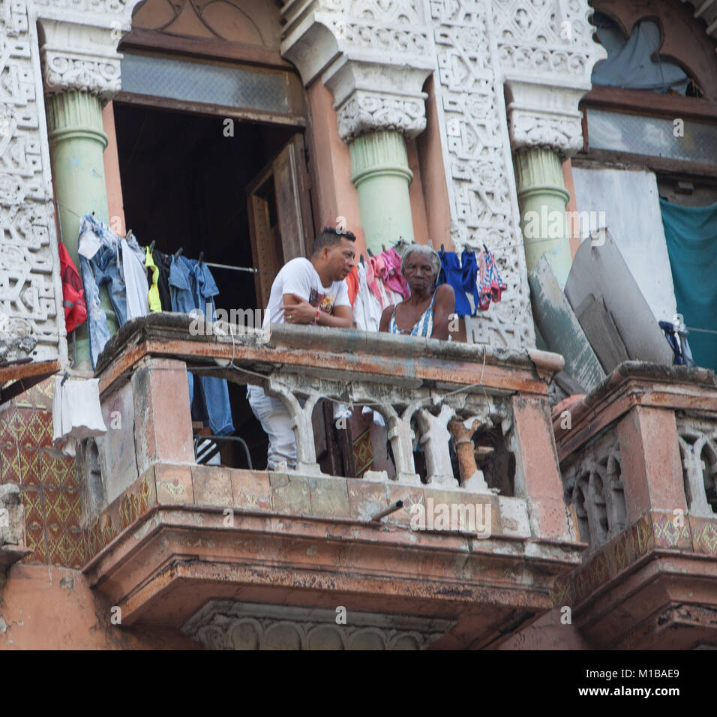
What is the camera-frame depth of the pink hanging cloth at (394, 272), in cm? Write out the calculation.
Opposite edges: (391, 247), (402, 298)
Real size across the view ~ 34.0 cm
Apparent size = sqrt((402 - 391)**2 + (298 - 247)**2) = 52 px
Focal length ~ 2250 px
Depth = focal length * real size / apparent size = 2250 * 34.0 / 52 = 1471.2 cm
